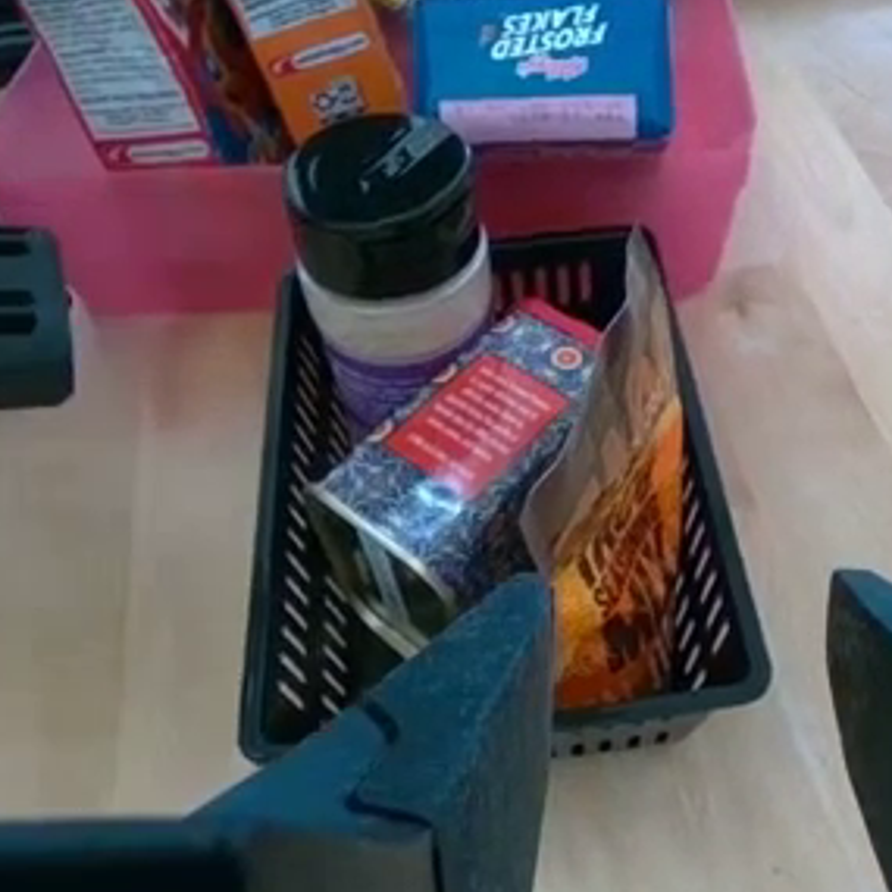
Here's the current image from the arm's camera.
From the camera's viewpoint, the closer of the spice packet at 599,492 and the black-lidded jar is the spice packet.
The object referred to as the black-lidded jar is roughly 66 mm long.
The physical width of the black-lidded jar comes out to 45 mm.
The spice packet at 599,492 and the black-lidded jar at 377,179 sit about 100 mm from each other.
